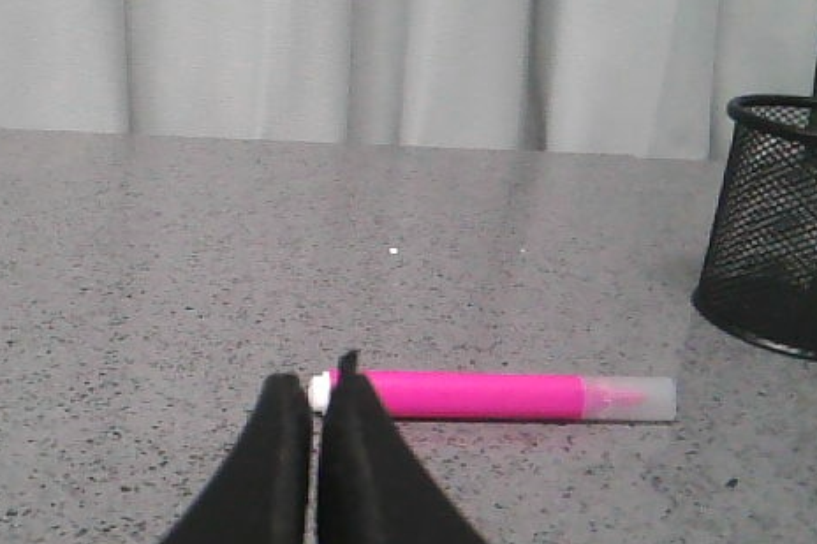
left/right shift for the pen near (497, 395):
Right: 65 millimetres
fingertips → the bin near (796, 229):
318 millimetres
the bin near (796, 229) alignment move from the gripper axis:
Right: 202 millimetres, down: 72 millimetres
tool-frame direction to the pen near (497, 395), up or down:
Down
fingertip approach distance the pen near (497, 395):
164 millimetres
